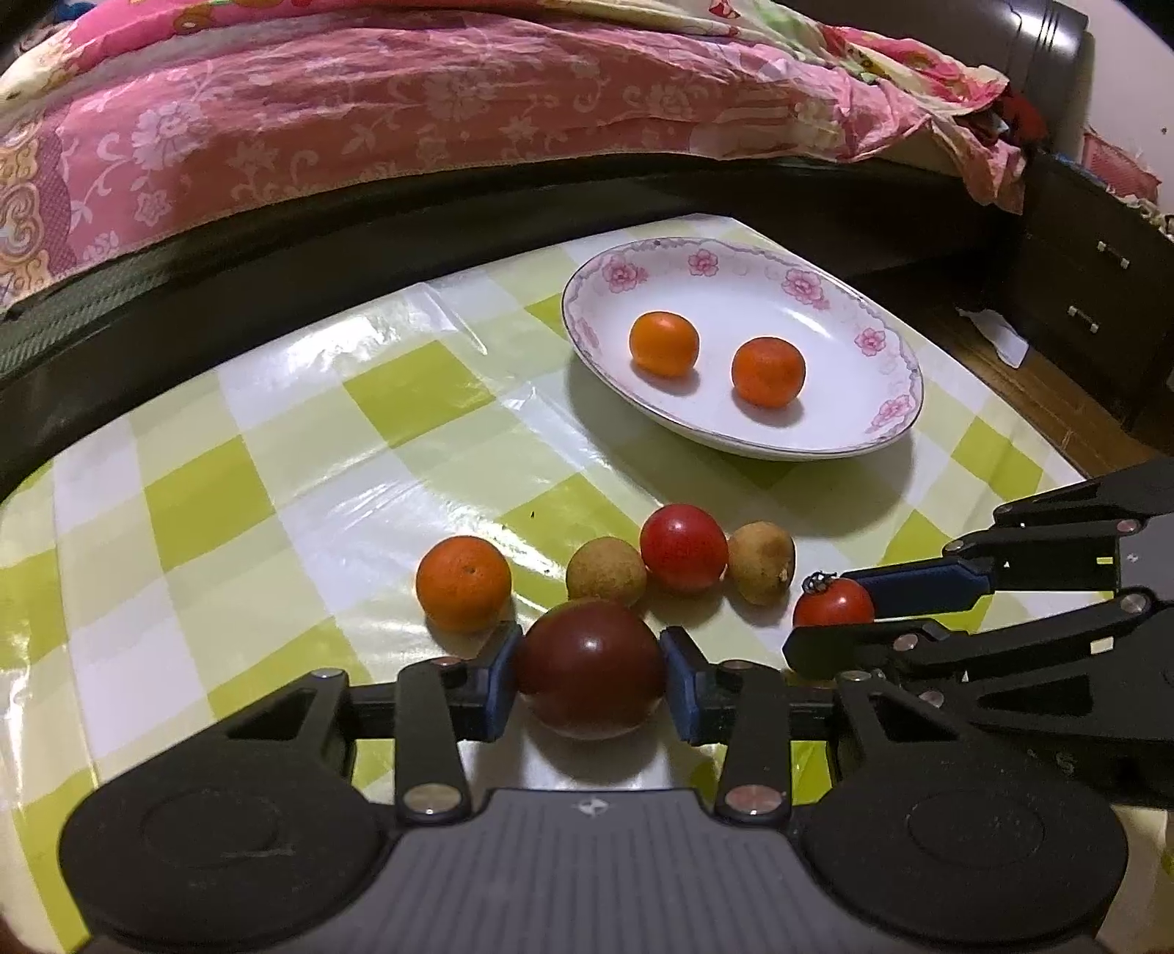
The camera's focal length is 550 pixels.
Q: open gripper how much for the dimpled orange mandarin @ (464, 583) in centimeters? Roughly is fine. Leave out the unit.
A: 3
Q: I need to know which is nearer the camera, the smooth red tomato @ (684, 549) or the shallow oval white plate @ (880, 360).
A: smooth red tomato
Q: Tell me how far into the scene the dimpled orange mandarin @ (464, 583) sits, measured from the camera. [centimeters] Roughly is fine. Leave out the unit.
A: 16
Q: Camera-wise, the crumpled pink floral quilt @ (352, 110) or the rough tan longan @ (607, 571), which is closer?
A: rough tan longan
